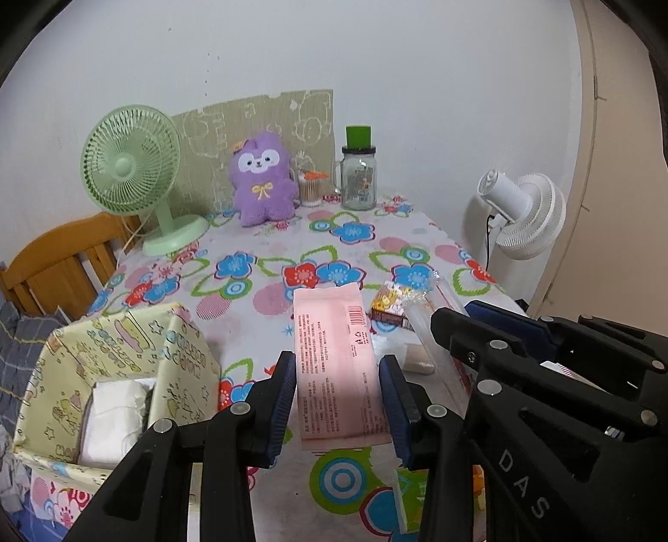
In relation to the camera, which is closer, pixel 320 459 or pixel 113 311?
pixel 320 459

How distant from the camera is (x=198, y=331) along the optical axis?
213 millimetres

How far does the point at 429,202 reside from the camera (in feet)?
2.523

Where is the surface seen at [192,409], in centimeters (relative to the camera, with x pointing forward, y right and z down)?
(15.5, -10.6, 10.0)

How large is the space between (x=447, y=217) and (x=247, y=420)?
2.872ft

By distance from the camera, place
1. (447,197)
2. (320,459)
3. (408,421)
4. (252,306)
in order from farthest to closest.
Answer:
(447,197)
(252,306)
(320,459)
(408,421)

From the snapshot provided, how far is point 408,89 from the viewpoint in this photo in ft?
1.856

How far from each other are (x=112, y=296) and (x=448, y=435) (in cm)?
55.4

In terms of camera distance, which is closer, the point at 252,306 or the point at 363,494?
the point at 363,494

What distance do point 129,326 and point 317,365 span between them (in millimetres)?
192

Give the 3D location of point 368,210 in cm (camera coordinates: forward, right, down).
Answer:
(58.1, 7.8, -13.7)

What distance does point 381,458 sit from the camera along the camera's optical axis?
172mm

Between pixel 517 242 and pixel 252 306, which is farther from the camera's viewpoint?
pixel 517 242

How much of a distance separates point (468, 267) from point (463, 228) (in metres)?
0.541

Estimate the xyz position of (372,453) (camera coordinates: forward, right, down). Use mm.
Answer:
(177, 31, 148)

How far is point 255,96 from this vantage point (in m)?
0.513

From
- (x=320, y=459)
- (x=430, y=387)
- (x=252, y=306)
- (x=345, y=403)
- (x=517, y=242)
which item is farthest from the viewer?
(x=517, y=242)

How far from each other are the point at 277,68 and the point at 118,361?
2.136ft

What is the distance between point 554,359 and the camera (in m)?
0.081

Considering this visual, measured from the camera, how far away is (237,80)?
18.77 inches

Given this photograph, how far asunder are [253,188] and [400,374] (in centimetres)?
51.1

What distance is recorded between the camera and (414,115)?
24.03 inches

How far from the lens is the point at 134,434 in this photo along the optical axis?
0.152 meters
